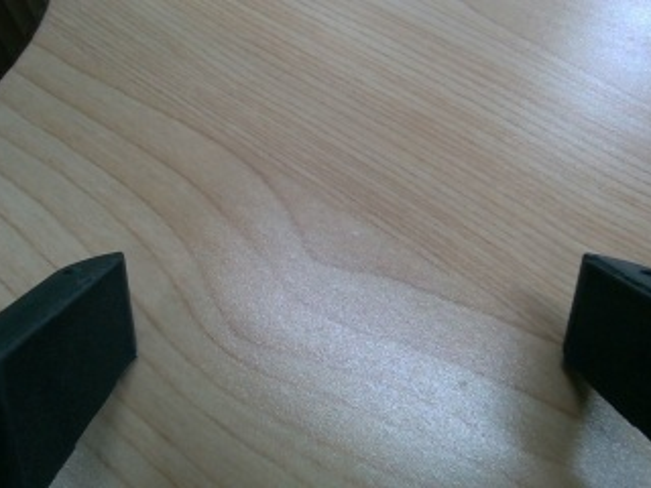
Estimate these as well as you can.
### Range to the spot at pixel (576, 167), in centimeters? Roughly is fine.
It's 12 centimeters away.

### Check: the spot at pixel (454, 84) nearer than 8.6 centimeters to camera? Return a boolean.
false

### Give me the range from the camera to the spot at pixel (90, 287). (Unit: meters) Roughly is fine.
Approximately 0.07 meters.

